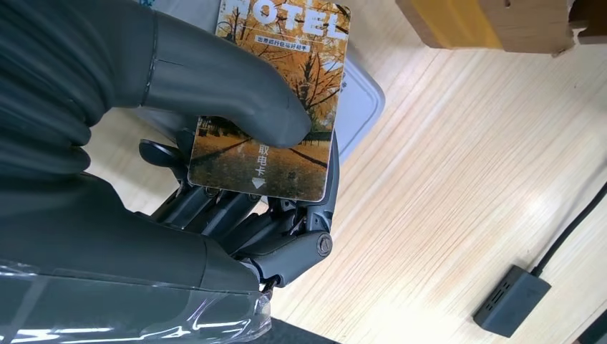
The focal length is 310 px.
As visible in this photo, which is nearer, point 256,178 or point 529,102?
point 256,178

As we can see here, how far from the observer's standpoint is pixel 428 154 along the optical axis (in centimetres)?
24.8

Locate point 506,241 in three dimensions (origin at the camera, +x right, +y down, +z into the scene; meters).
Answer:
(0.209, 0.067, 0.314)

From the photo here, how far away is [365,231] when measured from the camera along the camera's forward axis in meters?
0.25

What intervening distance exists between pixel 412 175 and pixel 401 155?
0.072ft

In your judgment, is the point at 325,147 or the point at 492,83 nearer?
the point at 325,147

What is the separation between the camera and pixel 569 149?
0.968ft

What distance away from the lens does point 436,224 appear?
275 millimetres

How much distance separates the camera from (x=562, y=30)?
117 mm

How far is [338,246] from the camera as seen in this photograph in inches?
9.75

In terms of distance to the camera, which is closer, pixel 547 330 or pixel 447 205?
pixel 447 205

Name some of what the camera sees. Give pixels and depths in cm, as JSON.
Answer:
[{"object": "card", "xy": [306, 161], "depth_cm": 12.9}]

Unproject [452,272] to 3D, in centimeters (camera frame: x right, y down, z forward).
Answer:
(14.8, 9.6, 30.3)

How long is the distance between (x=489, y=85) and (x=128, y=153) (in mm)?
269

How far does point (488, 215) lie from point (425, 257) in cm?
7.5

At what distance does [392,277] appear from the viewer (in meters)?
0.28

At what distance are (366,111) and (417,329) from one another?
0.818 ft

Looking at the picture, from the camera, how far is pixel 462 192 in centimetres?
27.3
